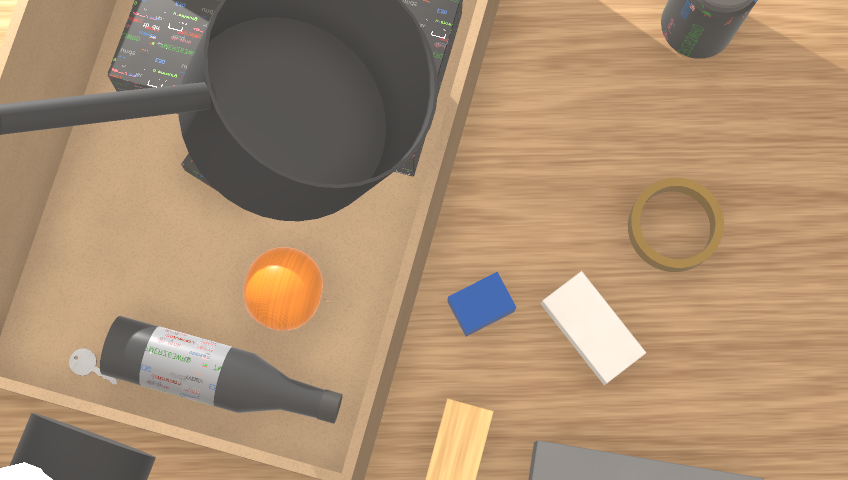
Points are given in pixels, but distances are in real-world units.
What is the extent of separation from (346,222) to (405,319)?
0.487ft

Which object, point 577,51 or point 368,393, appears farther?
point 577,51

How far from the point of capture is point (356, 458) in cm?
107.5

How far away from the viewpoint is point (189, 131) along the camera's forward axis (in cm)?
110.7

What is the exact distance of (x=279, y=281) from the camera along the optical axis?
124.2 cm

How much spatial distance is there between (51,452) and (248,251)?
418 millimetres

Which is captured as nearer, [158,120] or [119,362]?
[119,362]

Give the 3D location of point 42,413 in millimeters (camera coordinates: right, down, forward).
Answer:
(-379, 172, 1301)

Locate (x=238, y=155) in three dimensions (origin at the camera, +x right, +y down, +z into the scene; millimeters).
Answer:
(-148, -67, 1042)

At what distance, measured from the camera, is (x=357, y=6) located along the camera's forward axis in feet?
3.768

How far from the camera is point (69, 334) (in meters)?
1.314

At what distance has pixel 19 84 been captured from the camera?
3.894ft

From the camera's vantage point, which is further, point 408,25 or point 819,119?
point 819,119

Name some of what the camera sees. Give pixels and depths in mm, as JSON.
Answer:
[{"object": "key", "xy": [86, 364], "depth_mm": 1305}]

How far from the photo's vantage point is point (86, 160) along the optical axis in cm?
135.0

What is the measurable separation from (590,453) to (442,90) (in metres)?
0.404

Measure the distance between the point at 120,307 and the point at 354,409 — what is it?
25.8 cm

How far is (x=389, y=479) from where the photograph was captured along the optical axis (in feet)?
4.227
